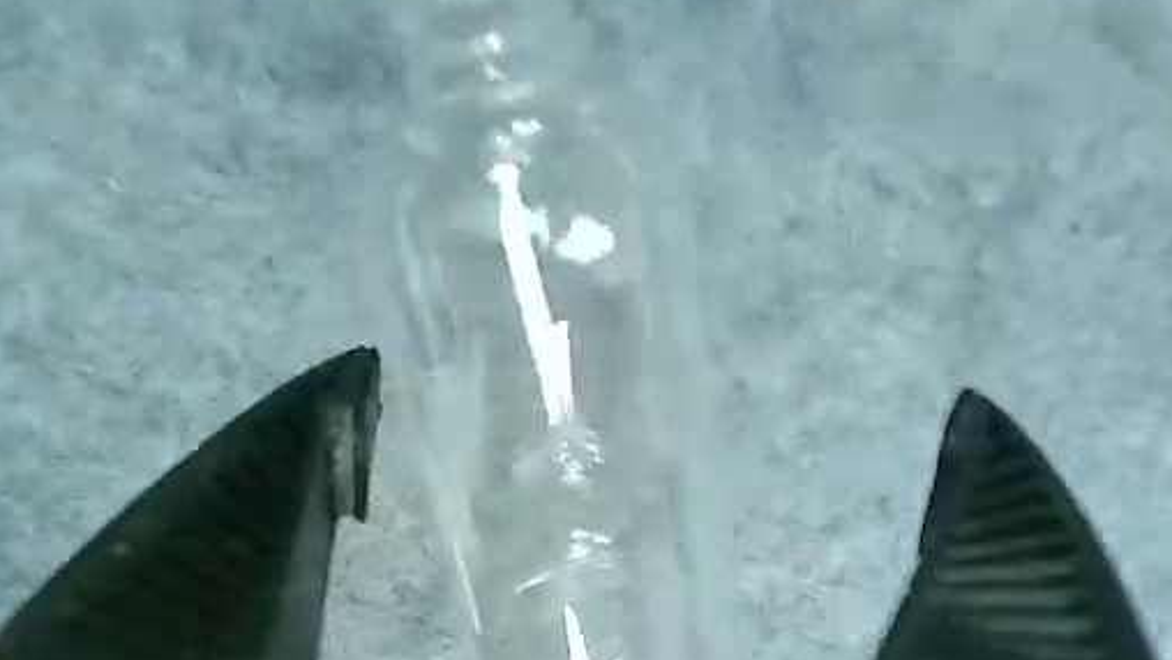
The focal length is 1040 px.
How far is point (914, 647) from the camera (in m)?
0.079
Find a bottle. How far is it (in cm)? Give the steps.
Position in the image: (582, 531)
Endpoints: (409, 377), (672, 324)
Size in pixels = √((672 - 409)² + (377 - 324)²) = 268 px
Actual size ≈ 4.2 cm
Depth = focal length · actual size / size in pixels = 1040 · 4.2 / 268 = 16.3 cm
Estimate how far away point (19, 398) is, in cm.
17.5
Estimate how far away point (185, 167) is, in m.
0.152
